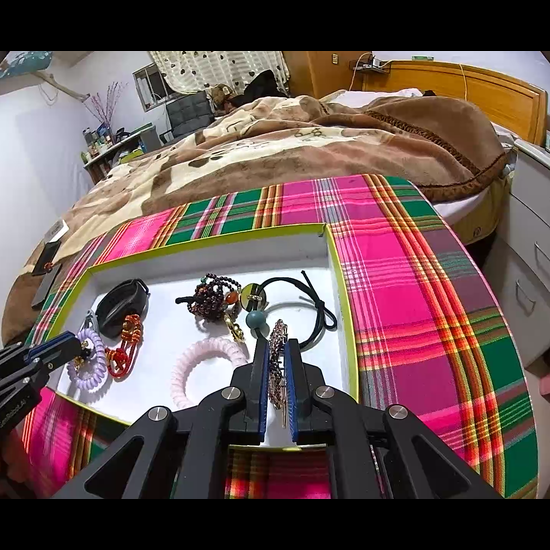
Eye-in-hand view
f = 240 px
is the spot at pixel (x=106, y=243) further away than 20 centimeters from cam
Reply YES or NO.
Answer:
YES.
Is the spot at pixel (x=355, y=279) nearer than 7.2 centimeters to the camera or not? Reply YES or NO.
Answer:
NO.
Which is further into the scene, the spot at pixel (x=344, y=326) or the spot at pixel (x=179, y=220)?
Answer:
The spot at pixel (x=179, y=220).
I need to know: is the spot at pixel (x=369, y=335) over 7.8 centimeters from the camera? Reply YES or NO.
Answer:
YES.
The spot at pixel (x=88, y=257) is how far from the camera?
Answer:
32.1 centimeters.
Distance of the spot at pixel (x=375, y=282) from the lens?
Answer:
16.9 centimeters.
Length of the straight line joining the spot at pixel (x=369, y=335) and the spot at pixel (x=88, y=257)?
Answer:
43.6 centimeters.
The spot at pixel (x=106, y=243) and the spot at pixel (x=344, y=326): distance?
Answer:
40.7 centimeters.
